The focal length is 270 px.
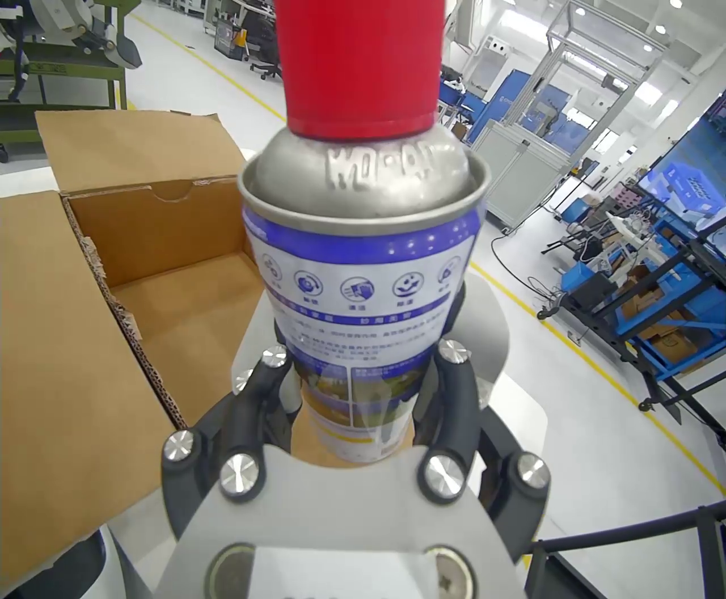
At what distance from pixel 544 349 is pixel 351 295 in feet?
7.644

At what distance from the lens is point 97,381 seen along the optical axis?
17.2cm

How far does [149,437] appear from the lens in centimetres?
16.6

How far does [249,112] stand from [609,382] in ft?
12.671

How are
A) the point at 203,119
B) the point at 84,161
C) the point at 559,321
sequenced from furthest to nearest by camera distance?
the point at 559,321, the point at 203,119, the point at 84,161

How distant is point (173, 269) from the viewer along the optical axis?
0.419m

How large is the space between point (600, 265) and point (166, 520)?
156.52 inches

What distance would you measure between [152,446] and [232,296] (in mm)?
289

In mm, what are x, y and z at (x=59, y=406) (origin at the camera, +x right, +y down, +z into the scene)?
(-180, 71, 155)

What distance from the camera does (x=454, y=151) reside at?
6.2 cm

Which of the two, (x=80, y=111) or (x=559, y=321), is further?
(x=559, y=321)

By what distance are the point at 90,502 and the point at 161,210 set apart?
12.27 inches

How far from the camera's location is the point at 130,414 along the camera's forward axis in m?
0.169

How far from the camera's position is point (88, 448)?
150 mm

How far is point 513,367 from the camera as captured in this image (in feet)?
5.319

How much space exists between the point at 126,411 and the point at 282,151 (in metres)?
0.201

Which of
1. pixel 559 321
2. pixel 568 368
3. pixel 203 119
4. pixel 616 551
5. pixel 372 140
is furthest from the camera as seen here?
pixel 559 321

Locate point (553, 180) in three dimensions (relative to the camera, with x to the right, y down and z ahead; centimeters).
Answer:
(219.4, -121.3, 277.7)

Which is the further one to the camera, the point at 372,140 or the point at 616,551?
the point at 616,551

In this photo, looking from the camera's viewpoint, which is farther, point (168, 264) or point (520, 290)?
point (520, 290)

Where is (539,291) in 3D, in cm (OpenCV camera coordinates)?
(180.6, -0.5, 252.3)

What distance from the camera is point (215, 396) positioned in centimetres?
33.3

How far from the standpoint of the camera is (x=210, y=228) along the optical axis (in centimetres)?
40.5
